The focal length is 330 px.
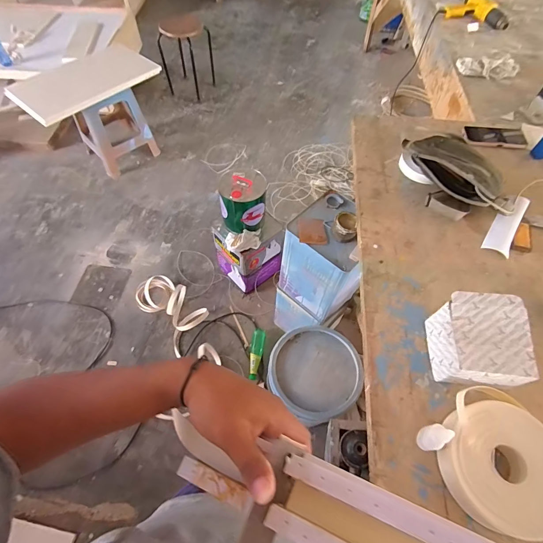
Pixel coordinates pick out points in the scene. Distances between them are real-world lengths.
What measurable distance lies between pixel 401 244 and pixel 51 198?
2071mm

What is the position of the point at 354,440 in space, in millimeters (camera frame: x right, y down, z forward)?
(171, 348, 671)

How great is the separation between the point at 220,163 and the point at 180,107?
77.7 cm

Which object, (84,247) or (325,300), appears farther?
(84,247)

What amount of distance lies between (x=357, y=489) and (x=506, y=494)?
398 mm

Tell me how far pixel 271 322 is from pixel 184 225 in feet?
2.55

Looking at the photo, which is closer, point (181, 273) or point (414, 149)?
point (414, 149)

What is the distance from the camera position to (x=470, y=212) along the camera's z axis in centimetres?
79.3

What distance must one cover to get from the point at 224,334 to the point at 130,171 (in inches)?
51.78

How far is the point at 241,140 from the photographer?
2.33m

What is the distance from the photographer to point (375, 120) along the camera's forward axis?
39.59 inches

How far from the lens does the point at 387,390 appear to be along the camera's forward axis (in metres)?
0.58

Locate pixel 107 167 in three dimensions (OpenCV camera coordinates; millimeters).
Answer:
(-1060, -669, 2105)

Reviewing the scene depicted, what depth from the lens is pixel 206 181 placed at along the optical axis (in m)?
2.08

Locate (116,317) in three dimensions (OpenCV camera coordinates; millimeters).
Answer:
(-737, 218, 1551)

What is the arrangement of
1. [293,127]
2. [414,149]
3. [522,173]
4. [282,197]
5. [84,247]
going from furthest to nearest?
1. [293,127]
2. [282,197]
3. [84,247]
4. [522,173]
5. [414,149]

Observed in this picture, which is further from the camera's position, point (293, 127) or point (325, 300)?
point (293, 127)

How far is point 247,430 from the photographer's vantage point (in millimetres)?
277

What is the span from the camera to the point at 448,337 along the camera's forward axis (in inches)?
22.11

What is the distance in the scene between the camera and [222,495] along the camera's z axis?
265 millimetres

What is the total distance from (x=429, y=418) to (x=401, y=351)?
4.72 inches

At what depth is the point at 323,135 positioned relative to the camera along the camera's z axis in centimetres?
239.5

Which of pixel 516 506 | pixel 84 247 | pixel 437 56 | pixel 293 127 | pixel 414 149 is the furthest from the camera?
pixel 293 127
